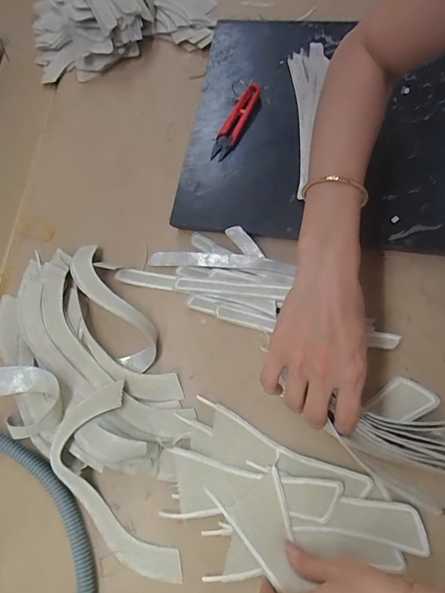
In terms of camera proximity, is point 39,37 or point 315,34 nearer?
point 315,34

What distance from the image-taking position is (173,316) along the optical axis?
1.449 ft

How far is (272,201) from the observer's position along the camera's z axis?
1.457ft

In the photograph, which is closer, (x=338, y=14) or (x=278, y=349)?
(x=278, y=349)

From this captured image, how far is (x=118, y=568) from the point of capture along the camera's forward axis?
38.2cm

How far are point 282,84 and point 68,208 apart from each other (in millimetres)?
306

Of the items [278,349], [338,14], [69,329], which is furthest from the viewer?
[338,14]

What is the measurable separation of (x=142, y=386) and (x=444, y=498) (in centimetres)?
31.0

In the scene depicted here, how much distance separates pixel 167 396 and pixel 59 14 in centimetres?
56.6

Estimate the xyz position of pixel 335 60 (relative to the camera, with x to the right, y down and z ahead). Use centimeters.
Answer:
(10.3, -21.4, 35.9)

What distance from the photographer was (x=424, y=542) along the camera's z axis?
0.351 meters

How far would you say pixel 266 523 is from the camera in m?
0.371

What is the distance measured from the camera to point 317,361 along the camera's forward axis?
29.5 cm

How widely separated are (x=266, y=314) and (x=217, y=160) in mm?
191

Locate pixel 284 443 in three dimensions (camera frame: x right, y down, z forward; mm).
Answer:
(62, 147, 395)

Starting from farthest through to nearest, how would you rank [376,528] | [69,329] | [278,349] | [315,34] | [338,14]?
[338,14] → [315,34] → [69,329] → [376,528] → [278,349]

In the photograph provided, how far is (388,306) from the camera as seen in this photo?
16.26 inches

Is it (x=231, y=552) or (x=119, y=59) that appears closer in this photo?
(x=231, y=552)

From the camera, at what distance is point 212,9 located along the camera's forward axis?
1.815 ft

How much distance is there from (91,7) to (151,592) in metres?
0.669

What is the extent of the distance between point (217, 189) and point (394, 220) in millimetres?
196

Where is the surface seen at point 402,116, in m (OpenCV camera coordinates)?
(0.204, -0.205, 0.449)

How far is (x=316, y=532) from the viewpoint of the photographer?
367 mm
